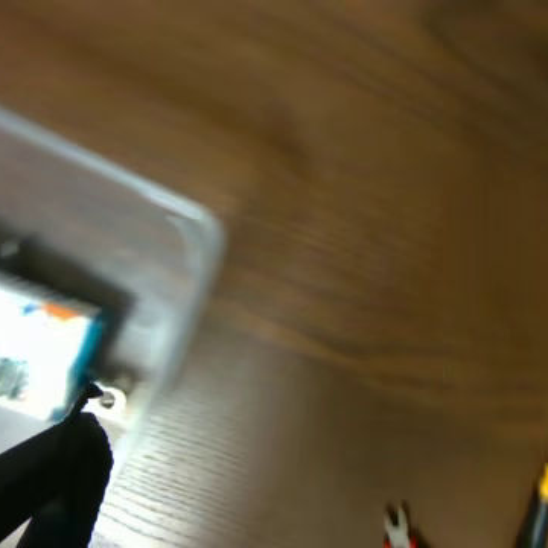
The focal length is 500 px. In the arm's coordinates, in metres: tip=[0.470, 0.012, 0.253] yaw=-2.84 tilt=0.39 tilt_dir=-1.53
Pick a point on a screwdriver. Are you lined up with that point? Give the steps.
Screwdriver: pixel (539, 522)
Spot straight below the gripper: (303, 300)
Error right in the image ≈ 0.184 m
Error up in the image ≈ -0.173 m
Image right, in the arm's axes = (cos(yaw), sin(yaw)) = (cos(-2.84), sin(-2.84)) = (-0.955, -0.297)
Image up, in the arm's axes = (-sin(yaw), cos(yaw)) = (0.297, -0.955)
Move = error right × image right + error up × image up = 0.184 × (-0.955, -0.297) + (-0.173) × (0.297, -0.955) = (-0.227, 0.111) m
New position = tip + move = (0.470, 0.012) + (-0.227, 0.111) = (0.243, 0.123) m
Length of the move = √((-0.227)² + 0.111²) = 0.253 m
Lined up (within 0.02 m)? 0.253 ≥ 0.02, so no
